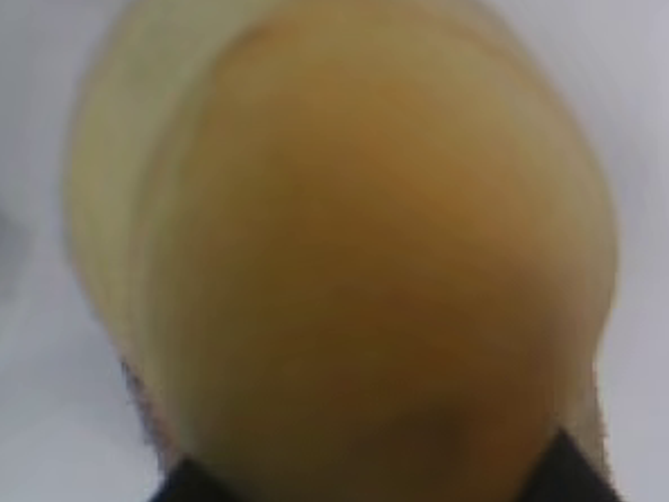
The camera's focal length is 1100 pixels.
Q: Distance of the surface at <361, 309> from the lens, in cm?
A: Roughly 8.8 centimeters from the viewpoint.
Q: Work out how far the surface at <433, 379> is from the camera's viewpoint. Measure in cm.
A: Estimated at 9.1 centimeters.
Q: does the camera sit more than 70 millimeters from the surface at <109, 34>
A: yep
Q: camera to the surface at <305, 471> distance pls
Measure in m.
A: Looks like 0.091 meters.
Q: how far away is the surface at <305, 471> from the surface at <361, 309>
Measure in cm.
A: Around 1.4 centimeters, point to point.
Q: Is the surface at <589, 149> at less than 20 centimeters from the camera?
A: yep
